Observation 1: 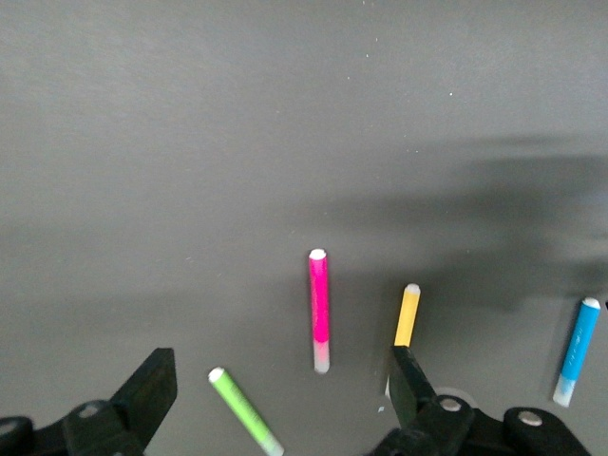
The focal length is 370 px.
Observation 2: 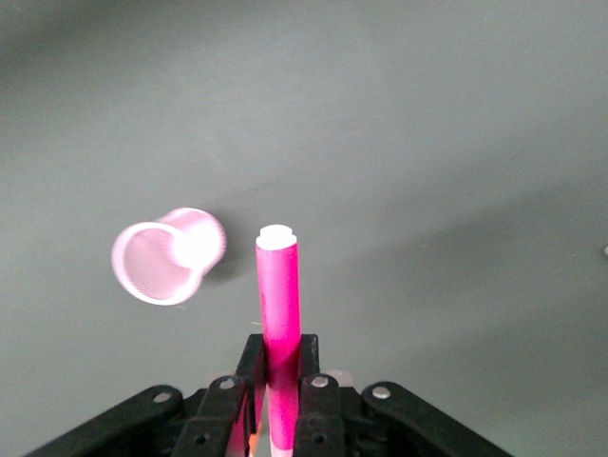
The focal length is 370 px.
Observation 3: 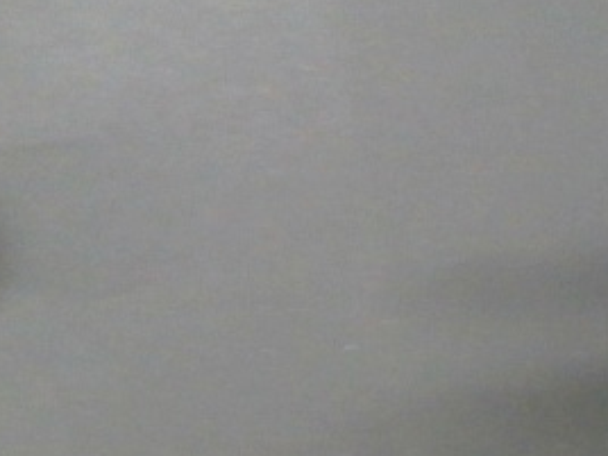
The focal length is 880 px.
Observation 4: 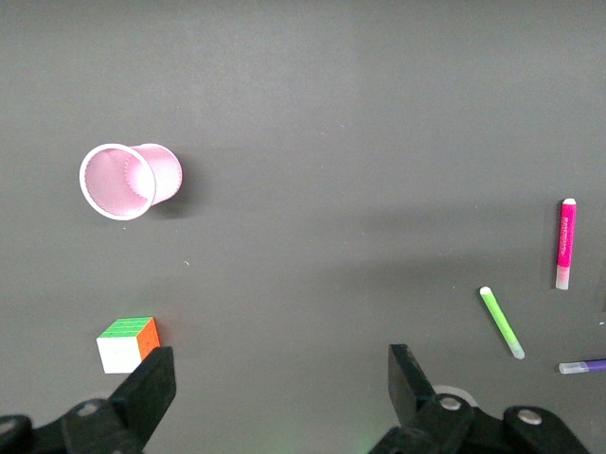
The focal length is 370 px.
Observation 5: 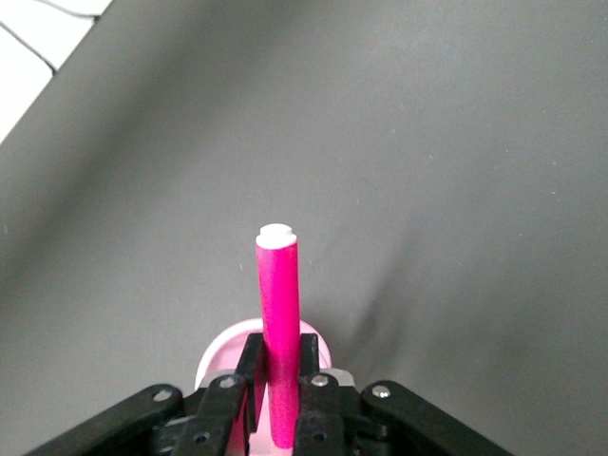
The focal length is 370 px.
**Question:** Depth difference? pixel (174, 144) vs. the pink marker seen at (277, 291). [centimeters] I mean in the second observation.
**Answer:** I'd say 31.3 cm.

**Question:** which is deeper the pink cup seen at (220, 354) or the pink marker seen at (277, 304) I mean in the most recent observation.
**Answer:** That would be the pink cup.

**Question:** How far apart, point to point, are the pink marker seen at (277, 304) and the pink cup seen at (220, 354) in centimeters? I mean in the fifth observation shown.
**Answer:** The distance is about 13.7 cm.

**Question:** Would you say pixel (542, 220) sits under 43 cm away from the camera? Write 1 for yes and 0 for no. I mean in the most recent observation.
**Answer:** 1

